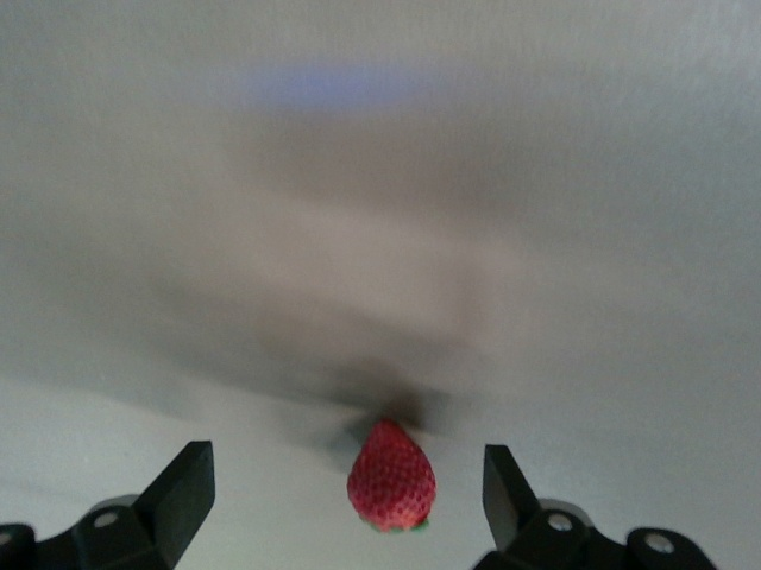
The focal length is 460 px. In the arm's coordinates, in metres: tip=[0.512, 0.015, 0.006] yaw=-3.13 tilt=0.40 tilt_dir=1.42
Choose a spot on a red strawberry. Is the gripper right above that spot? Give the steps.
Red strawberry: at (392, 481)
Spot straight below the gripper: (353, 454)
Gap right in the picture ~ 0.015 m
Gap up in the picture ~ -0.001 m
Picture right, in the arm's axes = (cos(yaw), sin(yaw)) = (cos(-3.13), sin(-3.13)) = (-1.000, -0.012)
Picture up, in the arm's axes = (-sin(yaw), cos(yaw)) = (0.012, -1.000)
Move = gap right * picture right + gap up * picture up = 0.015 * (-1.000, -0.012) + (-0.001) * (0.012, -1.000) = (-0.015, 0.001) m
New position = tip + move = (0.512, 0.015) + (-0.015, 0.001) = (0.497, 0.016) m
Distance to move = sqrt((-0.015)**2 + 0.001**2) = 0.015 m
Lined up (within 0.02 m)? 0.015 < 0.02, so yes
